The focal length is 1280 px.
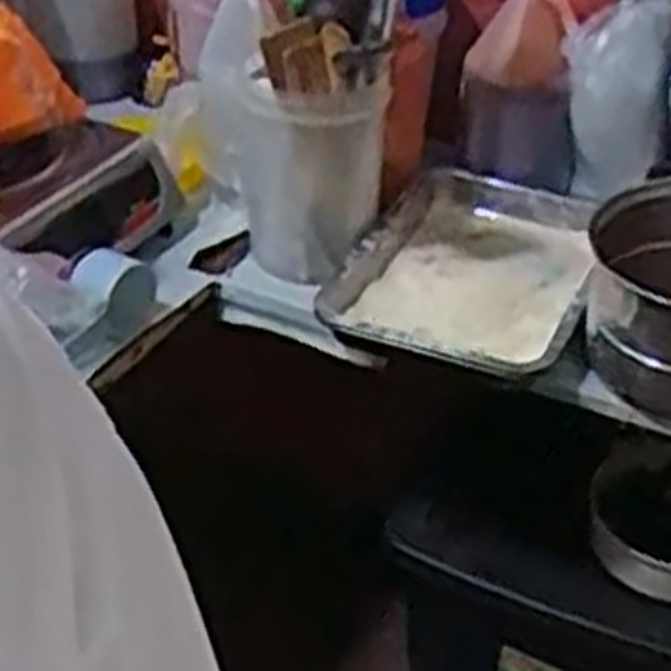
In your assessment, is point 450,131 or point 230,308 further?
point 450,131

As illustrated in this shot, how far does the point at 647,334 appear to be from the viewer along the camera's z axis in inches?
48.58

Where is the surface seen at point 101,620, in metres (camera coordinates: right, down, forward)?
(-0.055, 0.067, 0.298)

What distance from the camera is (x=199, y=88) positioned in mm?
1502

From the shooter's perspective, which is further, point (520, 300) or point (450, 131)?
point (450, 131)

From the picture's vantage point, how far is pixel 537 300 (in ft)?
4.67

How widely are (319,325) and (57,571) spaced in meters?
1.11

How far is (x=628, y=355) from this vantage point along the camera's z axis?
4.150 ft

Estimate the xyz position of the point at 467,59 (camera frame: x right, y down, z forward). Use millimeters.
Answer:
(159, -327, 1569)

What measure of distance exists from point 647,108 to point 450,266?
289 mm

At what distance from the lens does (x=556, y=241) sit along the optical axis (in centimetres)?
148.2

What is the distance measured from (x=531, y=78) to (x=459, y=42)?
0.12 m

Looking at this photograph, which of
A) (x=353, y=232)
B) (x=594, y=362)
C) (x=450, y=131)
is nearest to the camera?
(x=594, y=362)

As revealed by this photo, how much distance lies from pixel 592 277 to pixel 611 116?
29.6cm

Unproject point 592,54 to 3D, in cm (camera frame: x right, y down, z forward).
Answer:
(28.9, -31.4, 146.6)

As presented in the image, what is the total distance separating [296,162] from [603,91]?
1.277ft

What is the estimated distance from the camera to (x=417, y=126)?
160.0cm

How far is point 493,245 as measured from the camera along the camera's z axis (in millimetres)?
1538

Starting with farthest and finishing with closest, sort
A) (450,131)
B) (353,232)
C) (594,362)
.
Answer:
(450,131) → (353,232) → (594,362)

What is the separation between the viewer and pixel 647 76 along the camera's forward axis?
1.47 m

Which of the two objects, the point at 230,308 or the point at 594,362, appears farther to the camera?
the point at 230,308

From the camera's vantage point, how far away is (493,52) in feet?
5.00

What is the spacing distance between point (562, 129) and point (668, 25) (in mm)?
167
